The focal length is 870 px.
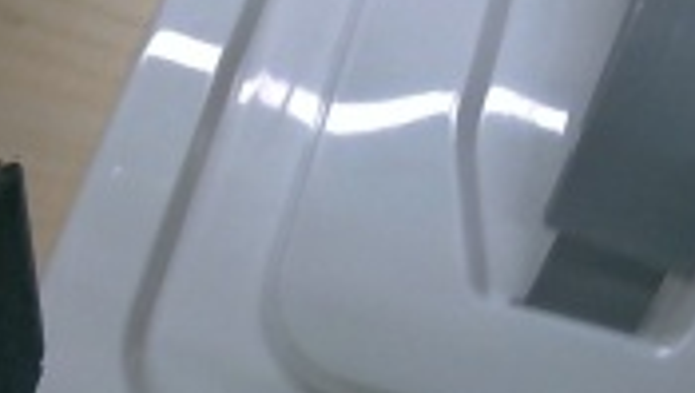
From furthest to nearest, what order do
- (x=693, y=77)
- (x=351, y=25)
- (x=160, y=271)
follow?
1. (x=351, y=25)
2. (x=160, y=271)
3. (x=693, y=77)

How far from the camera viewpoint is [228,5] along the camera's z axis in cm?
16.7

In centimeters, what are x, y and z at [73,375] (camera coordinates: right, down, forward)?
(-4.3, 2.8, 13.9)

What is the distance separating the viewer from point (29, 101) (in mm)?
171

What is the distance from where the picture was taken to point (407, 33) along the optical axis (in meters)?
0.167

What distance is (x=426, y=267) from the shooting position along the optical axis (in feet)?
0.474

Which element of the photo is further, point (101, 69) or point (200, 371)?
point (101, 69)

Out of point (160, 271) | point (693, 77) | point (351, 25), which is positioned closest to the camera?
point (693, 77)

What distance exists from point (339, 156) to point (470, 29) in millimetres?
38

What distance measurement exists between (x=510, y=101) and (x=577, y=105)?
13 millimetres

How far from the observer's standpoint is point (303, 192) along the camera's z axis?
151 millimetres

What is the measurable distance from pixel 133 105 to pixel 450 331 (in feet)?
0.229

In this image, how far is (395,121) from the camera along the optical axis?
157 millimetres

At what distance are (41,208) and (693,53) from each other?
0.381 feet

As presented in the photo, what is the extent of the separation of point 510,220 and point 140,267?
63 mm

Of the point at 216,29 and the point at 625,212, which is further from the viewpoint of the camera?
the point at 216,29

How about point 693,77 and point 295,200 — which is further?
point 295,200

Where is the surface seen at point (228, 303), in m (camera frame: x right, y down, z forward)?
(-0.020, 0.017, 0.145)

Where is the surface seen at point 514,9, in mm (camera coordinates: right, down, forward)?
(33, -37, 167)

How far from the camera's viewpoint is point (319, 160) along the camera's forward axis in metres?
0.153

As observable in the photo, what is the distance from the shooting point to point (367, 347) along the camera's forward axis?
14.1cm

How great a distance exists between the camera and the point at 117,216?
0.488 feet

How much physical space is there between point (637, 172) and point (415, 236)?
0.038m
